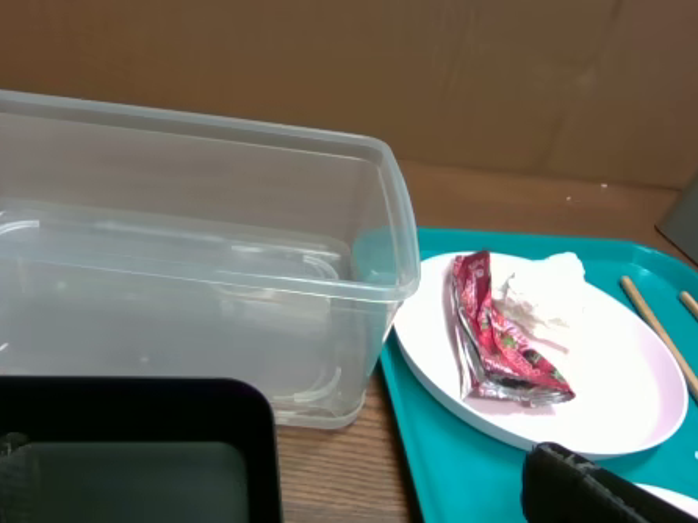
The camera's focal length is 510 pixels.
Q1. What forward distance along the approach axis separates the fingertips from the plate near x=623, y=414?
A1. 171 mm

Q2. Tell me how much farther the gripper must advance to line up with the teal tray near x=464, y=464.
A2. 135 mm

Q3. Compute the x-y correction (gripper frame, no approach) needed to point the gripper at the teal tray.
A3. 99 mm to the right, then 138 mm down

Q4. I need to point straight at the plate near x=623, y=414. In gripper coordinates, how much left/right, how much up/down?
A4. 208 mm to the right, then 135 mm down

